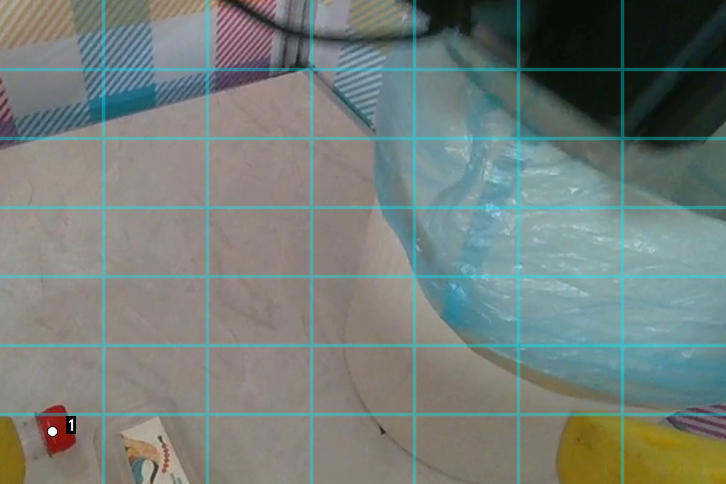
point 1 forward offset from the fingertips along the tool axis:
20.4 centimeters
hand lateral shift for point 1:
Left 15.3 centimeters
